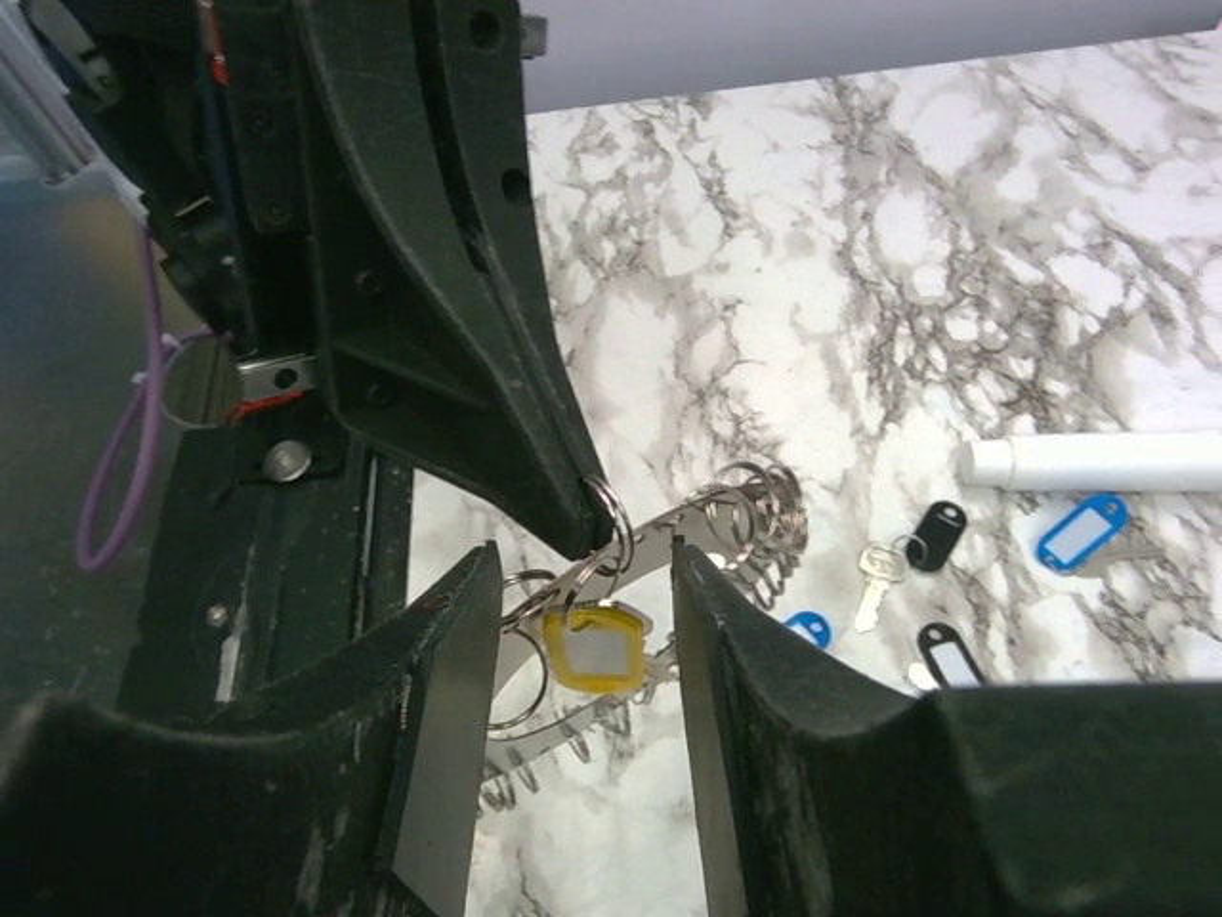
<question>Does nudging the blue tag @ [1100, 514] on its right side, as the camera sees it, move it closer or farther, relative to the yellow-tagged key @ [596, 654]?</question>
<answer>closer</answer>
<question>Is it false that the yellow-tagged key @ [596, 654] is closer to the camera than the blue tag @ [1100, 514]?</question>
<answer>no</answer>
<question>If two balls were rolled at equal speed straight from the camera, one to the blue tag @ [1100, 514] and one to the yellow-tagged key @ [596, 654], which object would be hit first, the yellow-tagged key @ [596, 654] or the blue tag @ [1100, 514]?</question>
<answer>the yellow-tagged key</answer>
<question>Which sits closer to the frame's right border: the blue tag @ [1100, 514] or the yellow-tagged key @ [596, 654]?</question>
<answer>the blue tag</answer>
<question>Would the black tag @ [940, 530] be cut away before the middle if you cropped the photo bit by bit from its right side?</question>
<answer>yes</answer>
